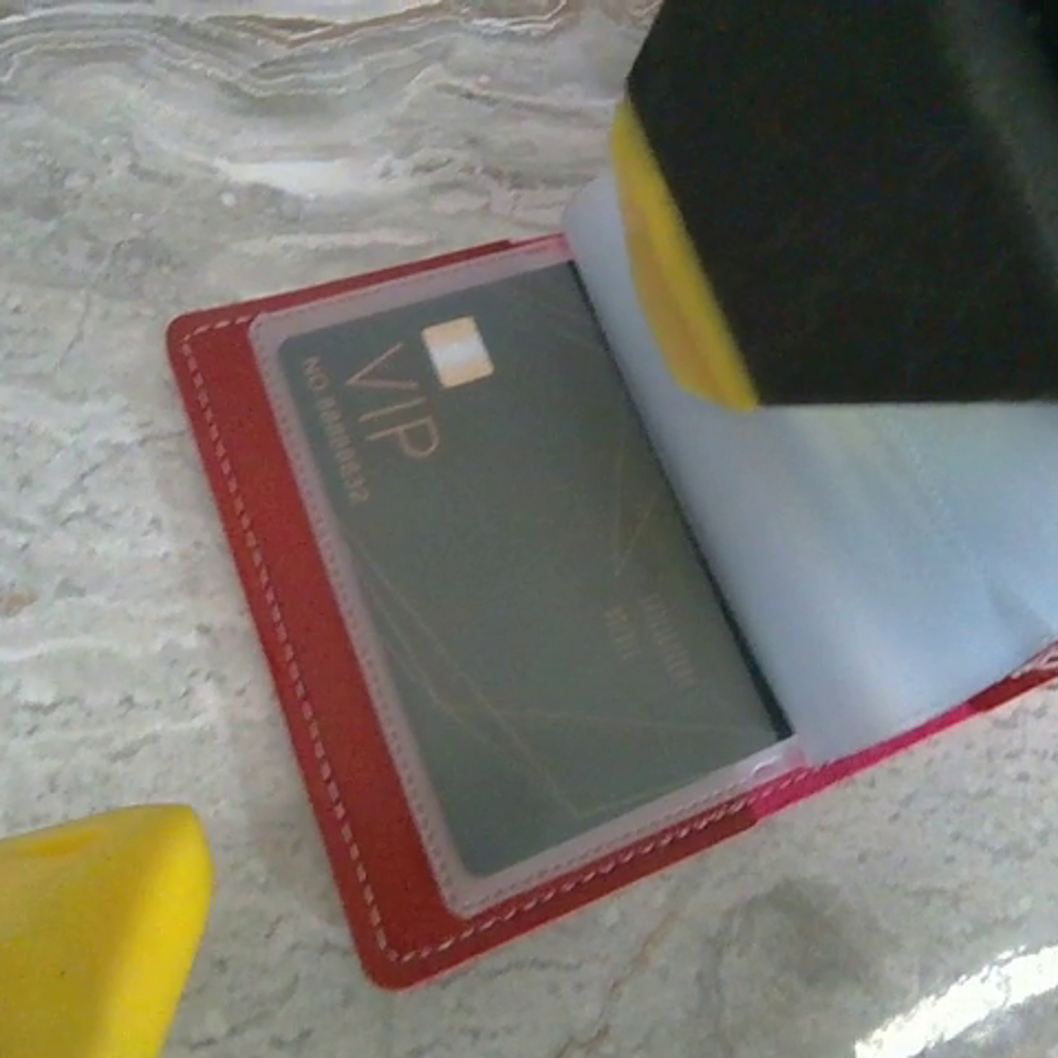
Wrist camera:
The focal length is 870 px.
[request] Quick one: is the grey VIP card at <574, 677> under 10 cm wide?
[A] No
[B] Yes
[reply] B
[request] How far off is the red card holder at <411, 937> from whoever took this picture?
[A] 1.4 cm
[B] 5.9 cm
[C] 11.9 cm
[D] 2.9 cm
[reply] C
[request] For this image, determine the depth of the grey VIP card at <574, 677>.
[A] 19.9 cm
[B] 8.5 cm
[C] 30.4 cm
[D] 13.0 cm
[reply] D
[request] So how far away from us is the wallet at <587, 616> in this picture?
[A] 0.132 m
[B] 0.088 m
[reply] A
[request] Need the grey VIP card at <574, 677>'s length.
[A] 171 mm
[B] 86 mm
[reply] B
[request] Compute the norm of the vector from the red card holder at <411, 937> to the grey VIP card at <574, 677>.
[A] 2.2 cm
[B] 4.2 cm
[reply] B
